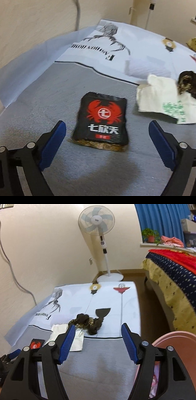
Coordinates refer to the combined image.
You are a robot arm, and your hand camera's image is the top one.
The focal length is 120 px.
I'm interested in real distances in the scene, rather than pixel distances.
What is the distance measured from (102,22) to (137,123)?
411 millimetres

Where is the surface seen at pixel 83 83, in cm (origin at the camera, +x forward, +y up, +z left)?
(19.8, 2.4, 2.5)

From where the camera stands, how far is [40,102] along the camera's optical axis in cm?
16.8

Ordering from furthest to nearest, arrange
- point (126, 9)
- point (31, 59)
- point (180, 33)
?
point (180, 33) > point (126, 9) > point (31, 59)

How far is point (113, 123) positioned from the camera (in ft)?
0.480

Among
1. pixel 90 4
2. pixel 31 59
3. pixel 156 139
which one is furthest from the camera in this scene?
pixel 90 4

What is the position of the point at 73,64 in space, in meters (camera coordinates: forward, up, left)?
(0.230, 0.068, 0.051)

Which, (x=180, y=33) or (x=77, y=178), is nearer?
(x=77, y=178)

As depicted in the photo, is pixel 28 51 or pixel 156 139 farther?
pixel 28 51

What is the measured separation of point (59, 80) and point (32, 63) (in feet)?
0.210

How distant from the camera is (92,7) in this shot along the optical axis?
0.297m

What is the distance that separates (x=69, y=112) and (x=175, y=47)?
0.420 m

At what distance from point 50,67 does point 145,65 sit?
21.3cm

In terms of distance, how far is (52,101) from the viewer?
17.2cm

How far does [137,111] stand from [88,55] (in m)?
0.163

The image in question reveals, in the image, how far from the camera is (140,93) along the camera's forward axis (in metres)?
0.188

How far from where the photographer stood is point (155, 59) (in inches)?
10.85

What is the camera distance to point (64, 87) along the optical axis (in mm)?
190

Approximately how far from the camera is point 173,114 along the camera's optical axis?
5.71 inches

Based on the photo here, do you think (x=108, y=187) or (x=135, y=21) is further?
(x=135, y=21)

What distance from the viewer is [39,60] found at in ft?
0.669

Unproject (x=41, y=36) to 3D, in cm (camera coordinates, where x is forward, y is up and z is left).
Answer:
(18.1, 11.6, 11.3)

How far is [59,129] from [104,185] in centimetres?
8.0
